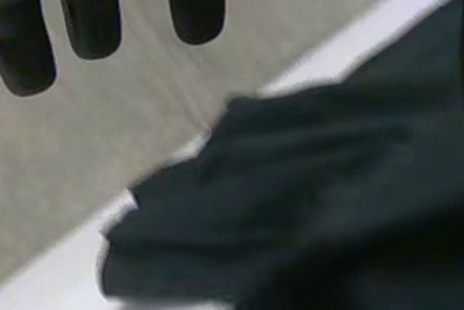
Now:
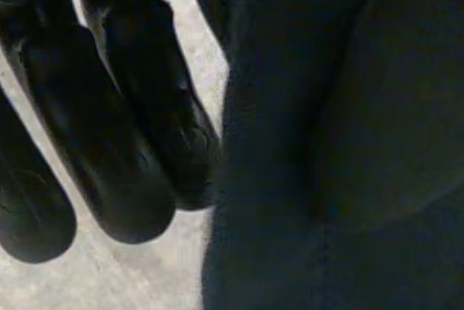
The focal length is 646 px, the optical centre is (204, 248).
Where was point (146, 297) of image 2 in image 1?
[193, 83]
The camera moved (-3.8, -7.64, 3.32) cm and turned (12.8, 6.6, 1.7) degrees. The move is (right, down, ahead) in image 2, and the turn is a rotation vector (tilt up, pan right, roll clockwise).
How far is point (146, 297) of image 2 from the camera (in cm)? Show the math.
In image 1: (193, 83)
Lens distortion: small
Without the rotation = (193, 83) rotated by (-12.8, -6.6, -1.7) degrees = (117, 232)
Parallax in y = 232 - 297 = -65 px
Pixels from centre = 232 - 248 = -16 px
Depth = (focal length * move down - pixels from centre * move ahead) / parallax = (646 * (-7.64) - (-16) * 3.32) / (-65) = (-4935.44 - (-53.12)) / (-65) = -4882.32 / (-65) = 75.1 cm
